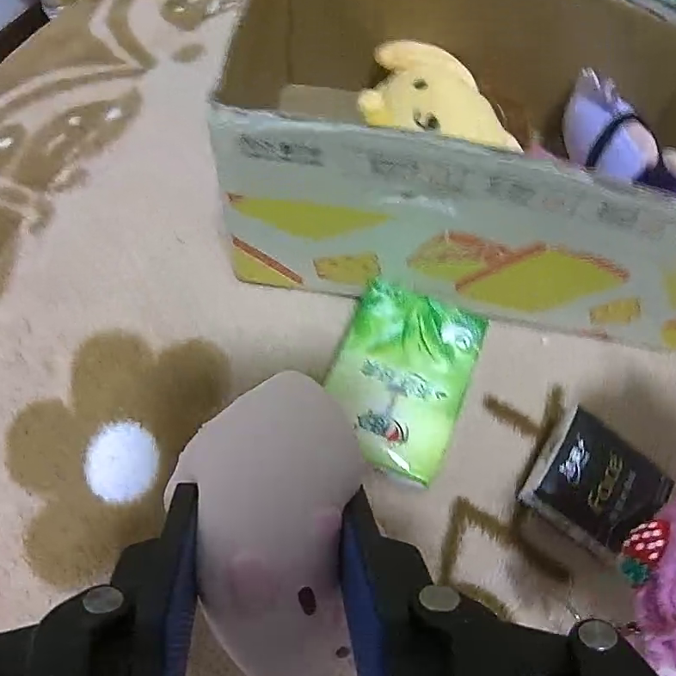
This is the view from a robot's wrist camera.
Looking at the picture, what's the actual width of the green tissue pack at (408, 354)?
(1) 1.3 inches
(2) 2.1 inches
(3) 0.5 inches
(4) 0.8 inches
2
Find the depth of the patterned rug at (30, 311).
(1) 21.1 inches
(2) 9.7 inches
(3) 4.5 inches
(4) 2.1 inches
2
